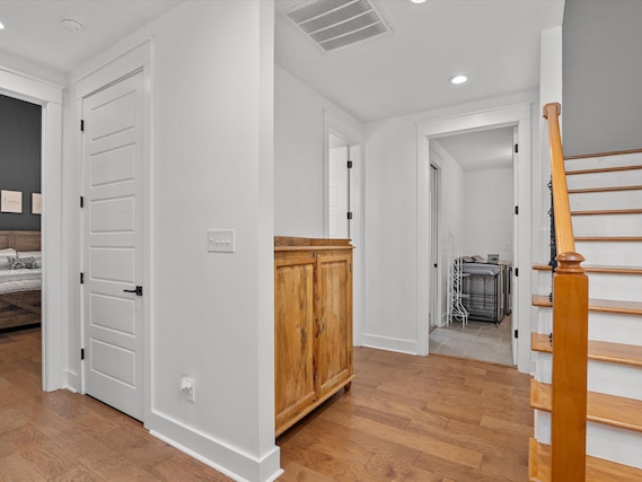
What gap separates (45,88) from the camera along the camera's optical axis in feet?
9.27

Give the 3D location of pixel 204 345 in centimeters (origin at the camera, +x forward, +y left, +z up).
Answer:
(196, 65, -59)

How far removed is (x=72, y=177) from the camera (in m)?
2.88

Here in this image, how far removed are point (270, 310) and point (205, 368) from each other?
53 centimetres

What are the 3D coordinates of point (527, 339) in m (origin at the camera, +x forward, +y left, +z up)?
(3.17, -1.93, -0.92)

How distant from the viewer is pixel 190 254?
2.03m

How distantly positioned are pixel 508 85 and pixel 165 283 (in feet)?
10.9

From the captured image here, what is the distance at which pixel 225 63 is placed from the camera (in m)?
1.87

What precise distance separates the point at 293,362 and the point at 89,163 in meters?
2.23

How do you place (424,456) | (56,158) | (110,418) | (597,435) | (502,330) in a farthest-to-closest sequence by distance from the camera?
(502,330)
(56,158)
(110,418)
(424,456)
(597,435)

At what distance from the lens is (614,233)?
7.45ft

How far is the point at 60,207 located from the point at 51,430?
1.70 meters

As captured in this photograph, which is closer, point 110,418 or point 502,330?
point 110,418

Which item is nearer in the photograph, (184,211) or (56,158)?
(184,211)

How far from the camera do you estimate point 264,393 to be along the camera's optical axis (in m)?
1.78

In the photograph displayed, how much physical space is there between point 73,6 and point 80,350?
2435 mm

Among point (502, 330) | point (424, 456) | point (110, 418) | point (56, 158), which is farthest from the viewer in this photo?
point (502, 330)

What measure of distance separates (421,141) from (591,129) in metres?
1.83

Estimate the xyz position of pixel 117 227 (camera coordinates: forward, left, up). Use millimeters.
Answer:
(2500, 1456, 97)

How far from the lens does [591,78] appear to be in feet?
12.0

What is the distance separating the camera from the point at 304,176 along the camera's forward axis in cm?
322

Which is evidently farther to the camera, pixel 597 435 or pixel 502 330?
pixel 502 330

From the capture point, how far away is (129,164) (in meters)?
2.42
